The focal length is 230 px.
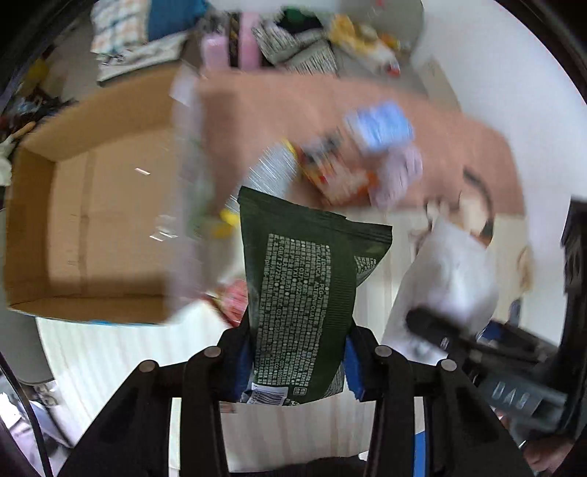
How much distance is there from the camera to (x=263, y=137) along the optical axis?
331mm

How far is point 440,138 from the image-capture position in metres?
0.41

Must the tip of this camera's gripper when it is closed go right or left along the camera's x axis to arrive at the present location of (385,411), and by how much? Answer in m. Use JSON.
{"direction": "right", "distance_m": 0.026}

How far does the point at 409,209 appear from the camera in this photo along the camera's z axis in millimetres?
375

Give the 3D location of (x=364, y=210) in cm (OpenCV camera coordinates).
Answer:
(11.5, -6.5, 35.7)

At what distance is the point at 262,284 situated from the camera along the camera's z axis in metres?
0.09

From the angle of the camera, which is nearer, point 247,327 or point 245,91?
point 247,327

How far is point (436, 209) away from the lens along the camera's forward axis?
1.273 feet

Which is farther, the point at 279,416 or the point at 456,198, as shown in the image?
the point at 456,198

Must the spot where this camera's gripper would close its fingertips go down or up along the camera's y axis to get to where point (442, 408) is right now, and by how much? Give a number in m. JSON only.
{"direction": "down", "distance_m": 0.018}

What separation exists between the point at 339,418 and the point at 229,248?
371 mm

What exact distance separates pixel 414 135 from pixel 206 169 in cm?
41.5

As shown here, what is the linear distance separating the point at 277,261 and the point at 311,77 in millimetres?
432

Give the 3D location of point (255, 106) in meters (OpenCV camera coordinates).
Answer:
(-0.070, -0.249, 0.330)

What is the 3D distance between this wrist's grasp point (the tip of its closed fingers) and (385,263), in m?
0.28

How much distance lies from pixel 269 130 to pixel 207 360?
354 mm

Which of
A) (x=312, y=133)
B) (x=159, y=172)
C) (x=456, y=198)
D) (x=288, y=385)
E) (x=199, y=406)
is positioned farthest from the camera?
(x=456, y=198)

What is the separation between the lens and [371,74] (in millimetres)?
670

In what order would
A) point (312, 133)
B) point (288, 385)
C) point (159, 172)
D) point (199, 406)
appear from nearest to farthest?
1. point (199, 406)
2. point (288, 385)
3. point (159, 172)
4. point (312, 133)

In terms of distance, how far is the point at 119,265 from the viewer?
0.901ft

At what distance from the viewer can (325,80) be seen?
355 millimetres

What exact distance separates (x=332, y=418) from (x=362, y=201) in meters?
0.40

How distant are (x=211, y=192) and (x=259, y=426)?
0.41 metres

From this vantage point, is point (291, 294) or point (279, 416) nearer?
point (291, 294)

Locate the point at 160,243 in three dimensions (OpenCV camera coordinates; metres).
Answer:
(-0.200, -0.009, 0.289)

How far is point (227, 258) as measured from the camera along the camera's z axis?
308mm

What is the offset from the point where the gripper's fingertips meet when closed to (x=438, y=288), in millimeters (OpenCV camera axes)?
(135, 2, 50)
